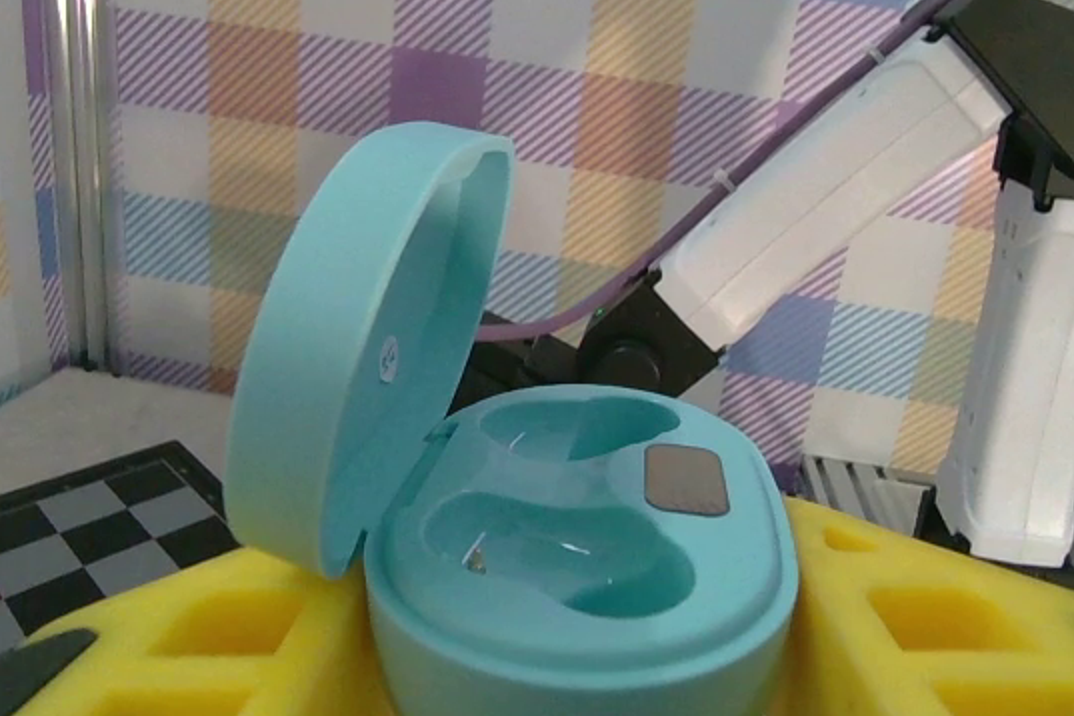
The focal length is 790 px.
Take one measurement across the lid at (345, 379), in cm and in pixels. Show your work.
Actual size ≈ 4.0 cm
Edge pixels: (280, 554), (441, 125)
Size in the image = √((441 - 280)² + (554 - 125)²) = 458 px
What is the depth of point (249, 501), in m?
0.061
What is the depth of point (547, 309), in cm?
76.8
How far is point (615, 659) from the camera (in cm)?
5.5
